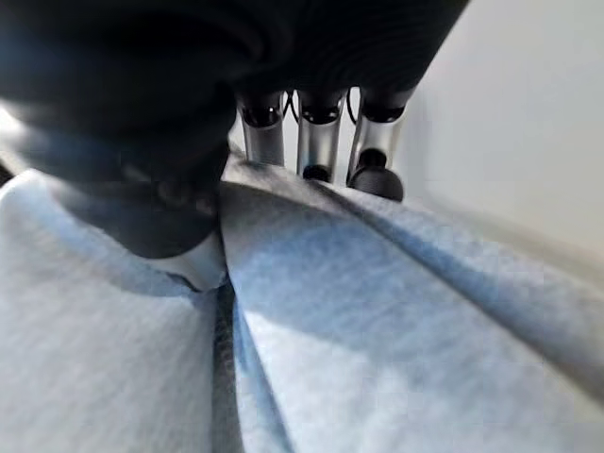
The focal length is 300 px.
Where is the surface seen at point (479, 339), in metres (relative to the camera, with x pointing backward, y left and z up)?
(-0.072, -0.046, -0.024)

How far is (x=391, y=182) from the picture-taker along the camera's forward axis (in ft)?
0.426

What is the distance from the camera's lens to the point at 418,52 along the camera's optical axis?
2.94 inches

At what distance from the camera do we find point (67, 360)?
0.088m

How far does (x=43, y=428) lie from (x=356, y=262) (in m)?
0.095

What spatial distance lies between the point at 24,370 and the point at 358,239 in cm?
10.4

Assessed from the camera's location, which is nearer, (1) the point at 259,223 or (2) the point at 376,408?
(2) the point at 376,408

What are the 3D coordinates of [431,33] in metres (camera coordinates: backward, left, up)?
(-0.070, -0.034, 0.049)

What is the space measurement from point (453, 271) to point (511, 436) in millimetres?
43

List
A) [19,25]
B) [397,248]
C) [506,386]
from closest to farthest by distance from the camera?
1. [19,25]
2. [506,386]
3. [397,248]

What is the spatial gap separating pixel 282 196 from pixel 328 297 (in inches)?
1.55

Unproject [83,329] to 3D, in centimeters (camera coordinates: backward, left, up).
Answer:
(-9.5, 6.5, -2.8)

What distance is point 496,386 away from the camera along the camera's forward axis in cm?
6.6

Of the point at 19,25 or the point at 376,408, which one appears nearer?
the point at 19,25

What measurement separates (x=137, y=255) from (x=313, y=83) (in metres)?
0.072

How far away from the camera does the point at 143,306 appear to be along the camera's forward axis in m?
0.104

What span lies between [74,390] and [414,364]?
0.092m

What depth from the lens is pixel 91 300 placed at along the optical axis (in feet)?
0.334

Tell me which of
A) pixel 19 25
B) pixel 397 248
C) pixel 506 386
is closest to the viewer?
pixel 19 25

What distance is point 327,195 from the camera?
0.104 meters

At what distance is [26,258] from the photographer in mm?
107

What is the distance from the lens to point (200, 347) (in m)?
0.101
